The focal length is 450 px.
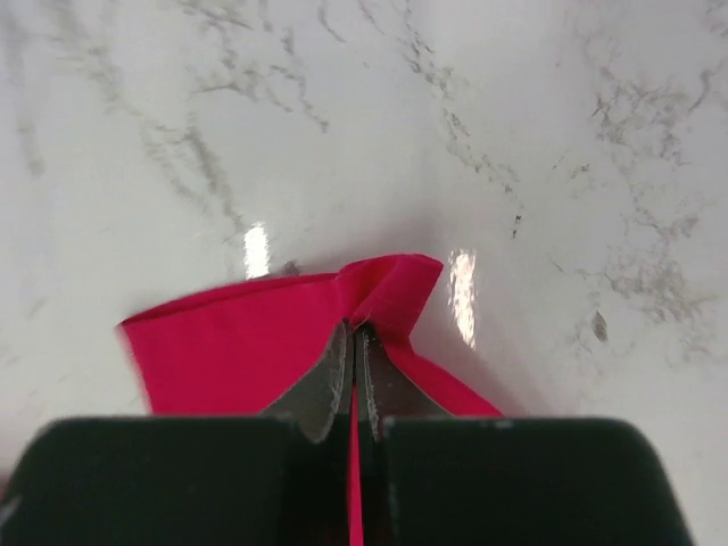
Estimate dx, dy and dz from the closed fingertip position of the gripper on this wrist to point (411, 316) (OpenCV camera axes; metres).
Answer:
(0.019, -0.006, 0.009)

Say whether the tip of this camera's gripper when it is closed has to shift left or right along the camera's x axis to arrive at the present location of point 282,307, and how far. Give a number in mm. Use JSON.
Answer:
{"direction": "left", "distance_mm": 32}

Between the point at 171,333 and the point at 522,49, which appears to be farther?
the point at 171,333

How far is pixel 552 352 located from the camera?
185mm

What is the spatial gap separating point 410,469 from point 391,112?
0.159 meters

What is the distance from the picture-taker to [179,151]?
18.2 centimetres

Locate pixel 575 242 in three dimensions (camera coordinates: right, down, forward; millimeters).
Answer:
(84, -12, 175)

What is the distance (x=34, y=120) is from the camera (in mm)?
185

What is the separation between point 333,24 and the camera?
0.166 metres

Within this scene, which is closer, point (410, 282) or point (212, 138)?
point (410, 282)

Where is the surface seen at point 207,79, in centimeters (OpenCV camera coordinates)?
(-6.1, -7.7, 17.5)

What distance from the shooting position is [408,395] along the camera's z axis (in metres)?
0.088

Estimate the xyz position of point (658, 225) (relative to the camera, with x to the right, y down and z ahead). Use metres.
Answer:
(0.114, -0.019, 0.170)

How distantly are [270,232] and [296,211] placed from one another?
15 mm

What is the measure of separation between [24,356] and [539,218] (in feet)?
0.795

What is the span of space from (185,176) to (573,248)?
0.526ft

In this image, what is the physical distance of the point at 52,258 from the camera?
0.650 ft

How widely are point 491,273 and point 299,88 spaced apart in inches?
4.16

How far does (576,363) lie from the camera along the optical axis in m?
0.185

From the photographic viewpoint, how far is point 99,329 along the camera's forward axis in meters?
0.203

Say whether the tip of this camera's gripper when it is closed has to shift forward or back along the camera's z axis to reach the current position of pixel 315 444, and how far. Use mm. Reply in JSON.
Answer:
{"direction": "back", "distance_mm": 107}

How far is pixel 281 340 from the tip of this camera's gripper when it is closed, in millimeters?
55

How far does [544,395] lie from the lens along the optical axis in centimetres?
18.9

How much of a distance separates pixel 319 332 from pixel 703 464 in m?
0.174
